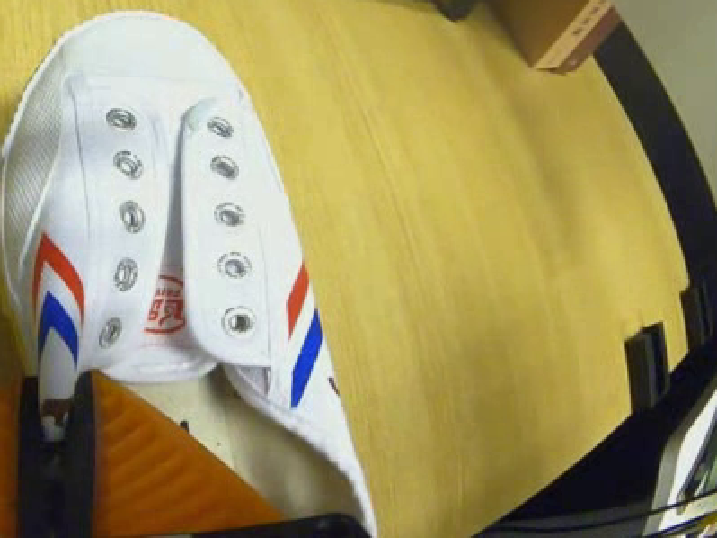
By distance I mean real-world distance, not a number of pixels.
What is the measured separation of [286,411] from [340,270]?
117mm

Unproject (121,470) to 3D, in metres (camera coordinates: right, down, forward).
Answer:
(-0.041, 0.047, 0.104)

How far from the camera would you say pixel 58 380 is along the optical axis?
0.119 m

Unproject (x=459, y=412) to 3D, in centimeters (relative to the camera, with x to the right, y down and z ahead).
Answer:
(6.1, 8.6, 30.0)

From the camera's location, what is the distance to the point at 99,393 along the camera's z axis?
12.6cm

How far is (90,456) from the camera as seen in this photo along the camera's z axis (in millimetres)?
104

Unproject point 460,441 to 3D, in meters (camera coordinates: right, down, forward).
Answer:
(0.065, 0.103, 0.297)

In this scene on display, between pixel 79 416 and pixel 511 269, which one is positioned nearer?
pixel 79 416

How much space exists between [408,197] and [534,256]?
0.405ft

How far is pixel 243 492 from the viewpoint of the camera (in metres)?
0.106

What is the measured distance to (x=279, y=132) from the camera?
27.0cm

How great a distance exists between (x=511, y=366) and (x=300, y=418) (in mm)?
207

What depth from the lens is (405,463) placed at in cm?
26.9

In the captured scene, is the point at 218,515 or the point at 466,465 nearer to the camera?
the point at 218,515

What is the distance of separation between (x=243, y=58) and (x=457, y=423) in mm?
243

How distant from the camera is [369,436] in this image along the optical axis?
0.848 feet

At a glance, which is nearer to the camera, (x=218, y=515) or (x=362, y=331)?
(x=218, y=515)

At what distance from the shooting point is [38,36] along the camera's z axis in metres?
0.201

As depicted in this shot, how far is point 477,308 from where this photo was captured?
0.327m

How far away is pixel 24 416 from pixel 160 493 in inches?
1.57

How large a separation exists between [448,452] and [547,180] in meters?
0.235
